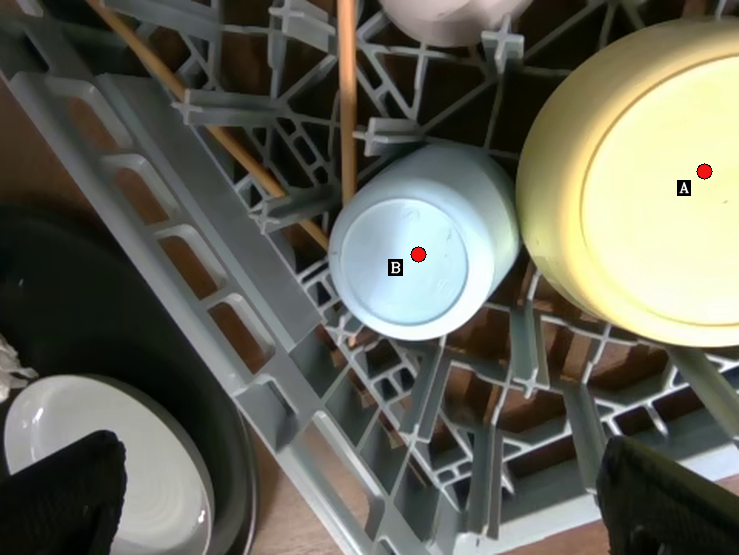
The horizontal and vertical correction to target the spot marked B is 0.8 in to the right and 0.3 in up.
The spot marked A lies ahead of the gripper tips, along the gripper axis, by 3.1 in.
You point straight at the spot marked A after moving 4.1 in to the right and 1.5 in up.
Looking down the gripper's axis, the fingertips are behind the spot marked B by 3.3 in.
